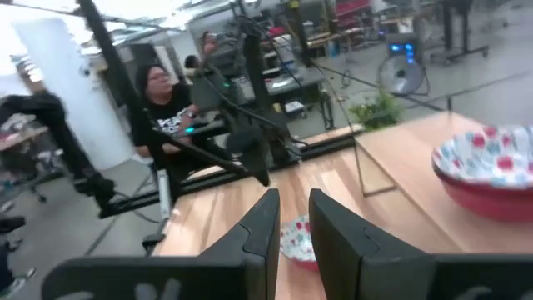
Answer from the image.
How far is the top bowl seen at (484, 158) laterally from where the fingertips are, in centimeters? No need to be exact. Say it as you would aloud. right twenty-four centimetres
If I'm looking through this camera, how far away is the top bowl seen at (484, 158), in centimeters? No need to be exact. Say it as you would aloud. thirty-one centimetres
